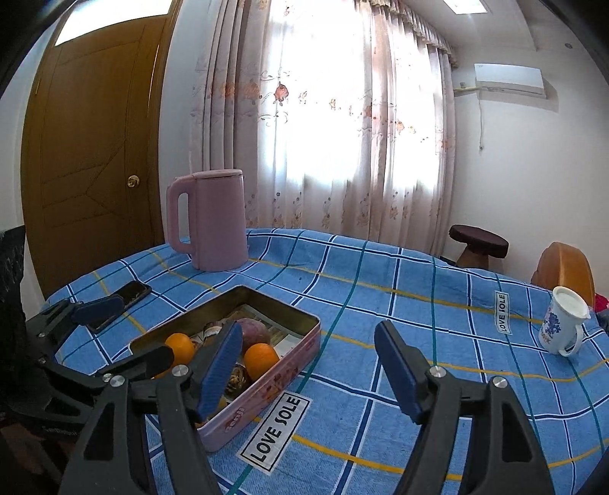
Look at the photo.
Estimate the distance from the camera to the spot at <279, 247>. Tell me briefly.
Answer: Estimated at 21.6 in.
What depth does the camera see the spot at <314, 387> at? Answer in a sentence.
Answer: The depth is 9.2 in.
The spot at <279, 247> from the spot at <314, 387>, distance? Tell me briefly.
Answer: Estimated: 14.5 in.
